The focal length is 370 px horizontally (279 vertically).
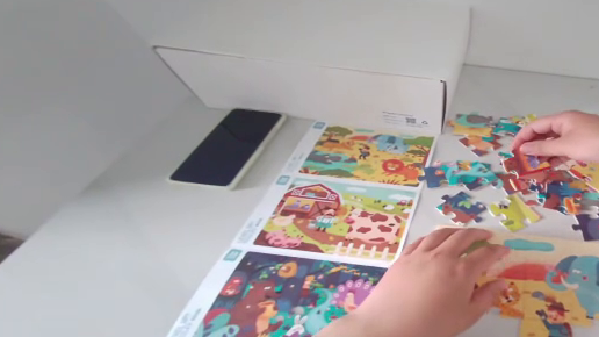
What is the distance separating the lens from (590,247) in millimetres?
322

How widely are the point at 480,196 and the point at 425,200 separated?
2.69 inches

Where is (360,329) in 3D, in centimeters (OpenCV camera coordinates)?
(4.1, 15.7, 27.6)

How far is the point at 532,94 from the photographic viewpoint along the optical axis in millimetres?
517

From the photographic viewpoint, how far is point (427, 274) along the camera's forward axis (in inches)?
11.32

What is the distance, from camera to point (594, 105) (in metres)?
0.467

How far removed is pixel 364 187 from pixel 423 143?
119mm

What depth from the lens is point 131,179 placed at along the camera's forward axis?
0.583 meters

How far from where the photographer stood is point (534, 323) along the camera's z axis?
11.76 inches

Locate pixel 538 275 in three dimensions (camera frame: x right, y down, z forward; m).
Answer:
(0.236, 0.152, 0.326)

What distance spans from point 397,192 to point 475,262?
0.587ft

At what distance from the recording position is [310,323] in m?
0.376

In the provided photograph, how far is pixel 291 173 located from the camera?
514mm

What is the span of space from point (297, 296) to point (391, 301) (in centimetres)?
13.5

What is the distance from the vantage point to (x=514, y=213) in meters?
0.380

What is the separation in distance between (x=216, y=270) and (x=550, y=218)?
37.3cm

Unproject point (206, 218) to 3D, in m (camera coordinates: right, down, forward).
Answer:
(-0.096, 0.075, 0.502)
